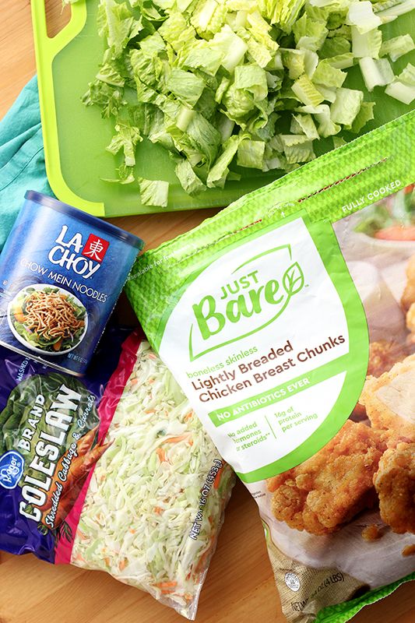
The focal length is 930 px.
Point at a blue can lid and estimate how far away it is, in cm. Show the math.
Position in the image: (85, 218)
Opposite edges: (27, 191), (142, 244)
Size in the image = sqrt((142 - 27)^2 + (244 - 191)^2) = 127 px
Physical size: about 10.0 cm
Depth = focal length * physical size / size in the image = 930 * 10.0 / 127 = 73.2 cm
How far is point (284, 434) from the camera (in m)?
0.745
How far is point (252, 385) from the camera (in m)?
0.752
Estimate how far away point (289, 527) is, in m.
0.750
